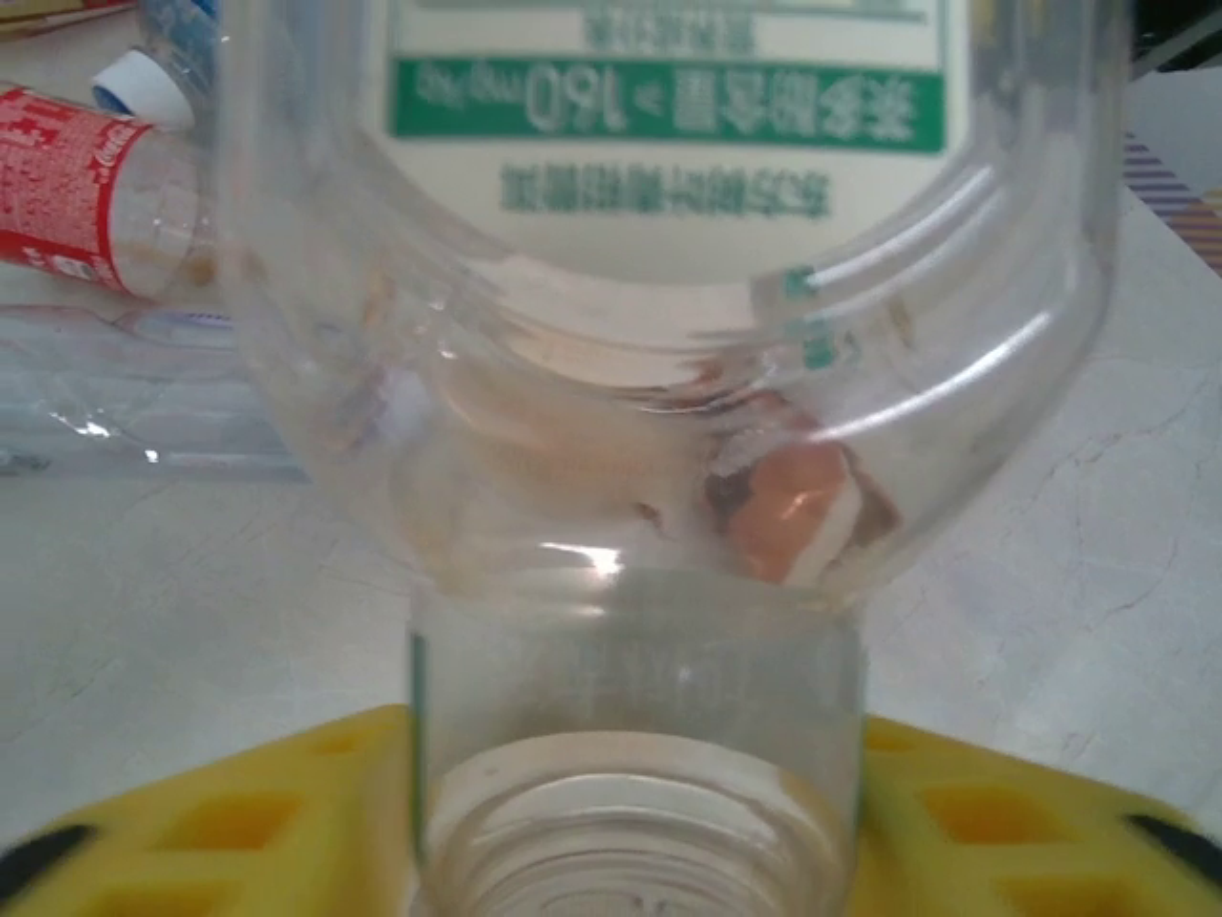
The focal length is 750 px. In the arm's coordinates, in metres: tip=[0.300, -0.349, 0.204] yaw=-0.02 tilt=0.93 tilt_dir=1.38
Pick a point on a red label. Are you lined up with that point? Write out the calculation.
Red label: pixel (65, 151)
Where the gripper would land, going straight down: (479, 798)
Error right in the picture: about -0.155 m
Error up in the picture: about 0.190 m
Picture right, in the arm's axes = (cos(yaw), sin(yaw)) = (cos(-0.02), sin(-0.02)) = (1.000, -0.020)
Picture up, in the arm's axes = (-sin(yaw), cos(yaw)) = (0.020, 1.000)
Move = error right * picture right + error up * picture up = -0.155 * (1.000, -0.020) + 0.190 * (0.020, 1.000) = (-0.151, 0.193) m
Target = tip + move = (0.300, -0.349) + (-0.151, 0.193) = (0.149, -0.156) m
Length of the move = sqrt((-0.151)^2 + 0.193^2) = 0.245 m
Lined up (within 0.02 m)? 0.245 >= 0.02, so no
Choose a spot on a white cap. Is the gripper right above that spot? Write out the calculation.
White cap: pixel (134, 86)
Where the gripper would land, going straight down: (479, 798)
Error right in the picture: about -0.151 m
Error up in the picture: about 0.241 m
Picture right, in the arm's axes = (cos(yaw), sin(yaw)) = (cos(-0.02), sin(-0.02)) = (1.000, -0.020)
Picture up, in the arm's axes = (-sin(yaw), cos(yaw)) = (0.020, 1.000)
Move = error right * picture right + error up * picture up = -0.151 * (1.000, -0.020) + 0.241 * (0.020, 1.000) = (-0.146, 0.244) m
Target = tip + move = (0.300, -0.349) + (-0.146, 0.244) = (0.154, -0.105) m
Length of the move = sqrt((-0.146)^2 + 0.244^2) = 0.284 m
Lined up (within 0.02 m)? 0.284 >= 0.02, so no
